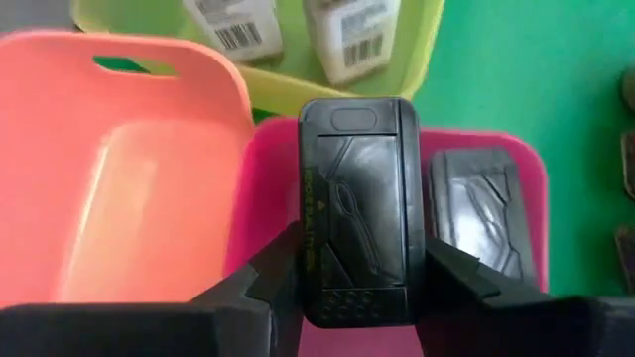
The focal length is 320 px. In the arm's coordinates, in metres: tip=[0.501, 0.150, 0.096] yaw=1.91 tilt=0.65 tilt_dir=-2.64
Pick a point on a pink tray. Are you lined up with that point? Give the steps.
Pink tray: pixel (267, 198)
Where the gripper would land if it went straight down: (352, 235)
Error right in the picture ≈ -0.044 m
Error up in the picture ≈ 0.024 m
Picture right, in the arm's axes = (cos(yaw), sin(yaw)) = (cos(1.91), sin(1.91)) = (-0.333, 0.943)
Picture up, in the arm's axes = (-sin(yaw), cos(yaw)) = (-0.943, -0.333)
Move = error right · picture right + error up · picture up = -0.044 · (-0.333, 0.943) + 0.024 · (-0.943, -0.333) = (-0.008, -0.049) m
Goal = tip + move = (0.501, 0.150) + (-0.008, -0.049) = (0.493, 0.101) m
Distance to move = √((-0.008)² + (-0.049)²) = 0.050 m
Lined up (within 0.02 m)? 0.050 ≥ 0.02, so no
